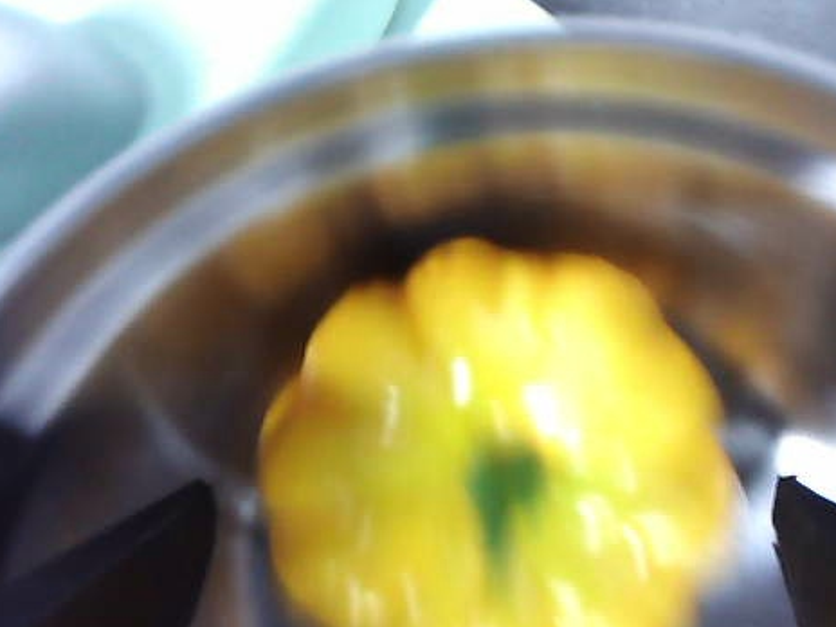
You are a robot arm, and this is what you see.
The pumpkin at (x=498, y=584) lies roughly 1.2 cm from the fingertips.
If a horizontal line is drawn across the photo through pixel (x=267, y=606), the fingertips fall above it.
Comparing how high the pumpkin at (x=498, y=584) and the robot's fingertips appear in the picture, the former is lower.
